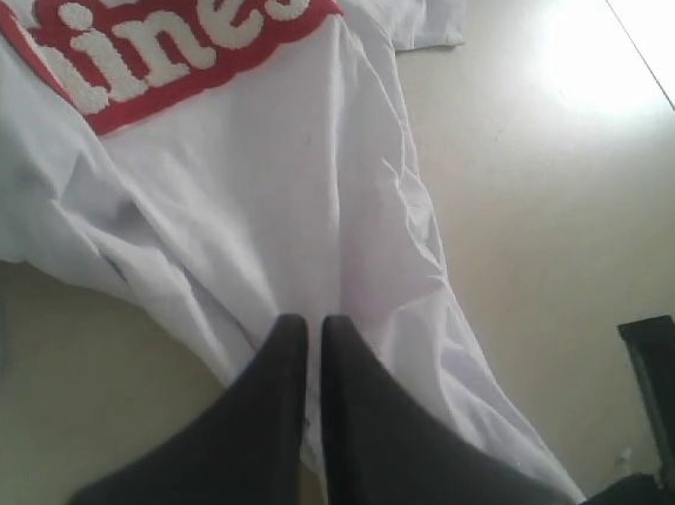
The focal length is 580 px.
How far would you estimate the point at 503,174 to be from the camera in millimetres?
488

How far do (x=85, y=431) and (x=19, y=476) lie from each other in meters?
0.03

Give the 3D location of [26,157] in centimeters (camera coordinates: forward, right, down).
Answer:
(22.0, -11.9, -3.6)

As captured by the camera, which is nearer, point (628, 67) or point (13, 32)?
point (13, 32)

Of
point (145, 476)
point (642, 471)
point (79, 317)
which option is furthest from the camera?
point (642, 471)

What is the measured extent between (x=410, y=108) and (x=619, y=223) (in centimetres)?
24.9

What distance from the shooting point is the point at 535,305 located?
1.518 ft

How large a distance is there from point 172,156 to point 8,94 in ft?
0.36

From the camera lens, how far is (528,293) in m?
0.46

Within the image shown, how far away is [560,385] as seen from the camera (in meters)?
0.45

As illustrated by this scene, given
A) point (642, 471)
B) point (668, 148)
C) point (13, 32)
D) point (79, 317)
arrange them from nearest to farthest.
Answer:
point (13, 32)
point (79, 317)
point (642, 471)
point (668, 148)

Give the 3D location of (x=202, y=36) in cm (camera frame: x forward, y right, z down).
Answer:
(35.3, -8.3, -13.3)

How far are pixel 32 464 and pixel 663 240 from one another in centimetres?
57.2

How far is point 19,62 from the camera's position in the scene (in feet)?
0.72

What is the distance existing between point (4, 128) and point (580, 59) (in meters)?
0.56

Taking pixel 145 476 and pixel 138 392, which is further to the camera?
pixel 138 392

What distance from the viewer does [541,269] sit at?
0.48 metres

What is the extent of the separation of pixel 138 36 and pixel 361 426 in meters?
0.32

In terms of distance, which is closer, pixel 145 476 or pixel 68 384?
pixel 145 476

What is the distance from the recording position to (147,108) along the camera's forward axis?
32.3 centimetres

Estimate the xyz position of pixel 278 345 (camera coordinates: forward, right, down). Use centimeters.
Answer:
(10.1, -1.0, 1.6)

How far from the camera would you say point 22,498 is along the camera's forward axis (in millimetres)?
256

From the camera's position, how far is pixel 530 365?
1.445ft
